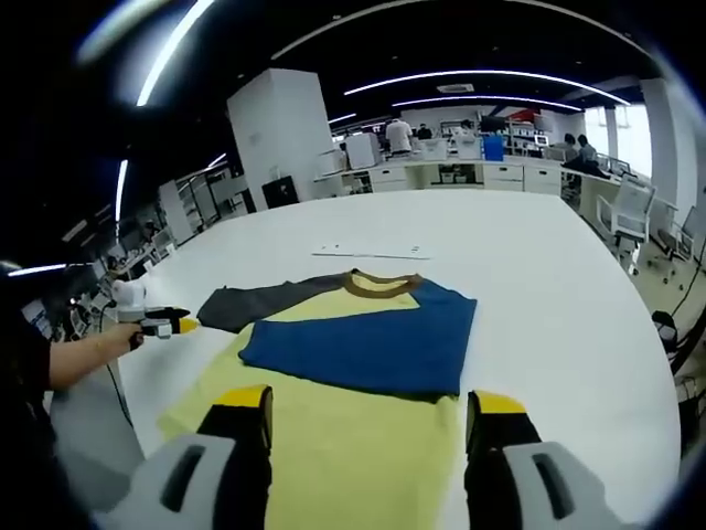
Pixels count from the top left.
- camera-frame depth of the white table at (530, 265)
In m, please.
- About 0.350 meters.
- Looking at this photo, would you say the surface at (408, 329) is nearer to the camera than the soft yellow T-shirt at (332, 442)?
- No.
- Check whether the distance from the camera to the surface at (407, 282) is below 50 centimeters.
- Yes.
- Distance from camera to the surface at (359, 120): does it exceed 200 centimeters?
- Yes.
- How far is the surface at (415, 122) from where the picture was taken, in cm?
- About 512.2 centimeters.
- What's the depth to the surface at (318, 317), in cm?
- About 34.9 centimeters.
